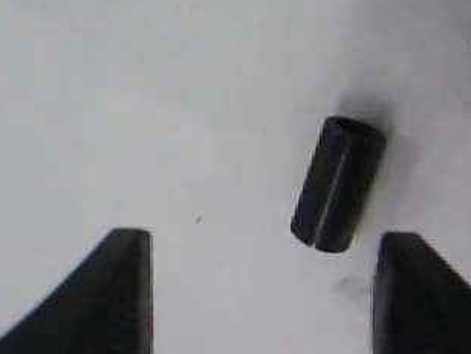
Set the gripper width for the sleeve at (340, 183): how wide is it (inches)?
Something like 0.7 in.
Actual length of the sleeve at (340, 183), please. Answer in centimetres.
It's about 3.6 cm long.
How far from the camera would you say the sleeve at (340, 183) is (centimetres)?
Maybe 20.1 cm.
